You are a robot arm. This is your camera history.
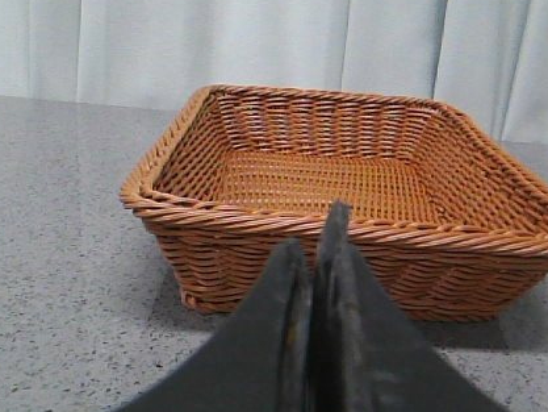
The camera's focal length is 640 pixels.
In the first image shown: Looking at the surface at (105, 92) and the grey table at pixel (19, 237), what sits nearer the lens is the grey table at pixel (19, 237).
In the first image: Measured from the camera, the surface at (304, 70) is 77.2 centimetres away.
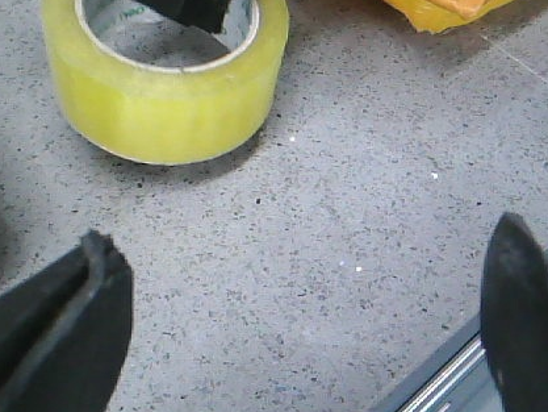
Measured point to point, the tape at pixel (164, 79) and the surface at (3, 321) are 21.2 centimetres apart.
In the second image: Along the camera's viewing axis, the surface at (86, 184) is 34.1 centimetres out.
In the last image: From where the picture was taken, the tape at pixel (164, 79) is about 28.2 centimetres away.
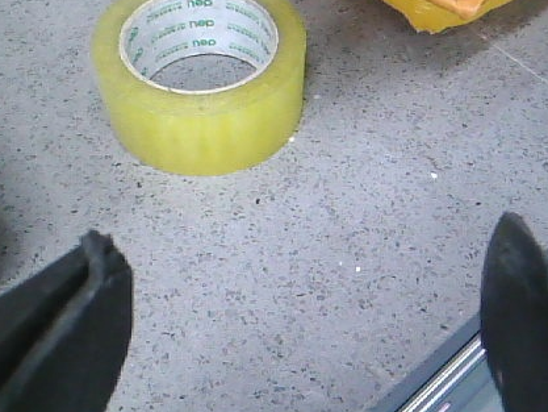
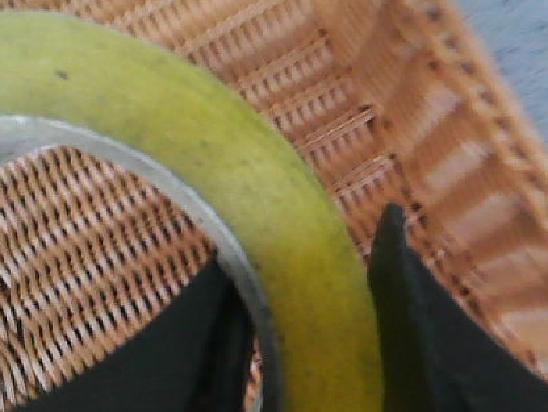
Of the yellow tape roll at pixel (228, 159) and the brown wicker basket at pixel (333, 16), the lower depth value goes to the yellow tape roll.
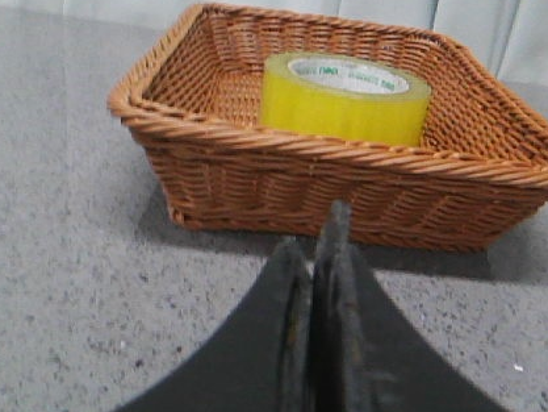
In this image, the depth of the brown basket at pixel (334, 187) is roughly 30.4 centimetres.
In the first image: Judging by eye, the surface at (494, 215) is 41.3 centimetres from the camera.
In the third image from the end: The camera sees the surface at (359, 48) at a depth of 39.7 centimetres.
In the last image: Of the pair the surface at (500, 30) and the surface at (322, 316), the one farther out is the surface at (500, 30).
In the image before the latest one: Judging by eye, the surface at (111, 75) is 9.3 centimetres from the camera.
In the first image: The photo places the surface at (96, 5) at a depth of 75.6 centimetres.
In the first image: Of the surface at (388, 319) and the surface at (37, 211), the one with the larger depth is the surface at (37, 211).
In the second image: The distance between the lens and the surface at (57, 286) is 9.1 centimetres.
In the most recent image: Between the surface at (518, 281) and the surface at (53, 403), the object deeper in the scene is the surface at (518, 281).
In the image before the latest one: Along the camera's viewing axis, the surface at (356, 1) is 23.5 centimetres out.
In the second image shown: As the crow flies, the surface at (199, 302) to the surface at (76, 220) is 7.7 centimetres.
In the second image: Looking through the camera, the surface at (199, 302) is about 30.3 centimetres away.
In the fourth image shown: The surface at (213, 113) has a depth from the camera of 9.5 centimetres.
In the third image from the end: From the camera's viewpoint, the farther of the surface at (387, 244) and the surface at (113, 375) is the surface at (387, 244).
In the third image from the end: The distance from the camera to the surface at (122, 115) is 32.5 centimetres.
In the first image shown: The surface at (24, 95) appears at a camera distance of 80.1 centimetres.
